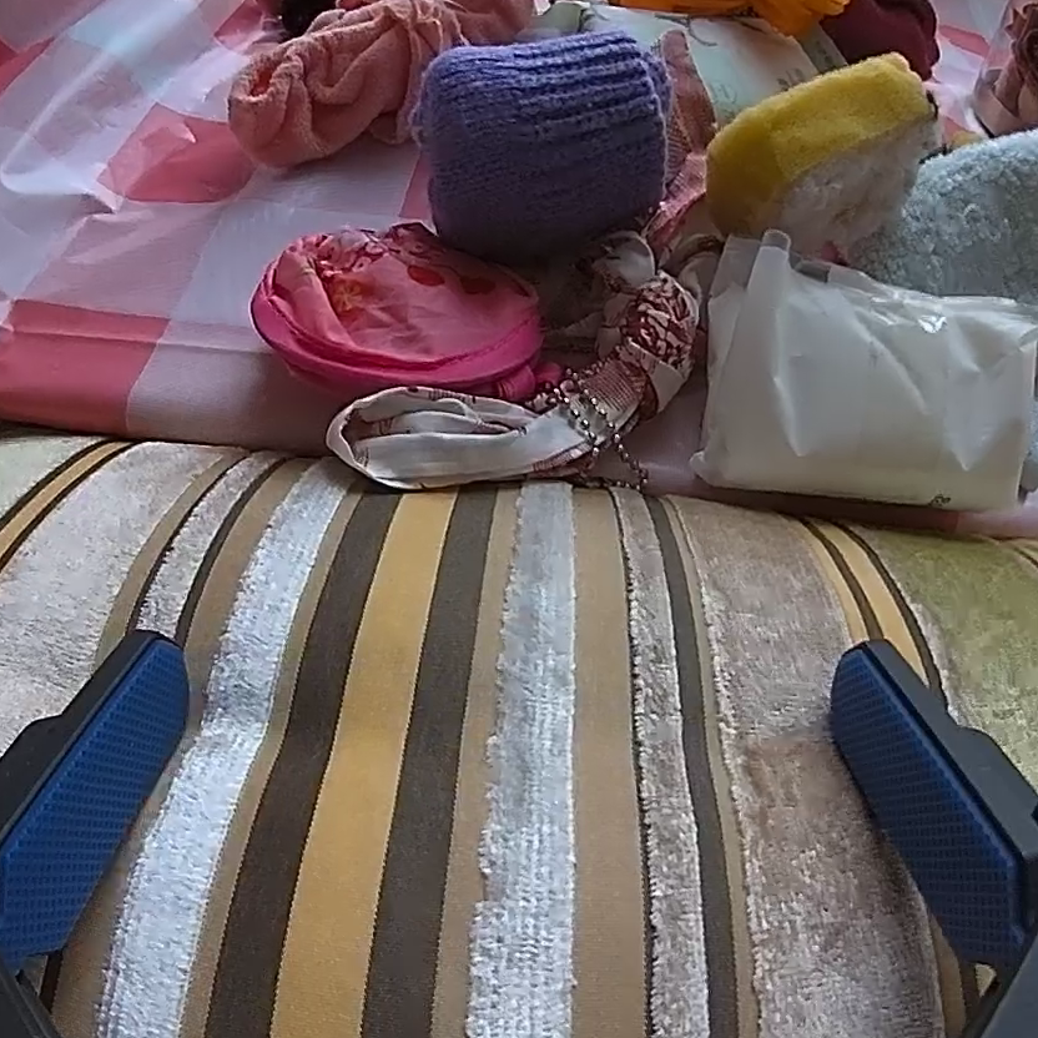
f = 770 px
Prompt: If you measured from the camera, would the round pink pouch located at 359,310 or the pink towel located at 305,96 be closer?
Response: That would be the round pink pouch.

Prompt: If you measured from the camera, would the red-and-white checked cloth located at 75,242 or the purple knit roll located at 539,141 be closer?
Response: That would be the purple knit roll.

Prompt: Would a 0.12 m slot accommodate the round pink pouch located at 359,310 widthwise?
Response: yes

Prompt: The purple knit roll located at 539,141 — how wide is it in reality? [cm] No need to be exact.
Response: I'd put it at 6 cm.

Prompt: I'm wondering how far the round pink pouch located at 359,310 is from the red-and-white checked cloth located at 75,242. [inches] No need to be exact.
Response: They're about 4 in apart.

